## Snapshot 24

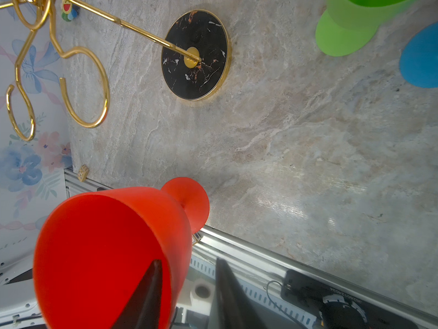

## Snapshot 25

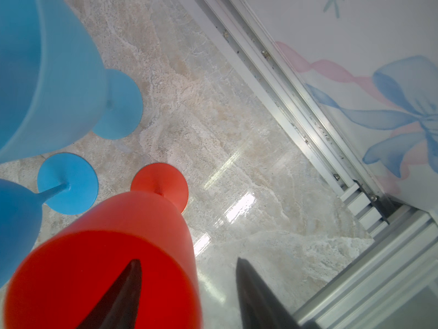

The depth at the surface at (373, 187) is 12.7 in.
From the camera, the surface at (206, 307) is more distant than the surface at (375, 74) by 2.4 in.
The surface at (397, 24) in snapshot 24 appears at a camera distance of 11.6 in.
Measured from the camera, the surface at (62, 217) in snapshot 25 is 8.2 in away.
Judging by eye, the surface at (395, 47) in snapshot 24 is 11.8 in from the camera.
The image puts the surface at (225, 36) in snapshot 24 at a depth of 13.4 in.
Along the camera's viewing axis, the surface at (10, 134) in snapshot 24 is 18.5 in out.
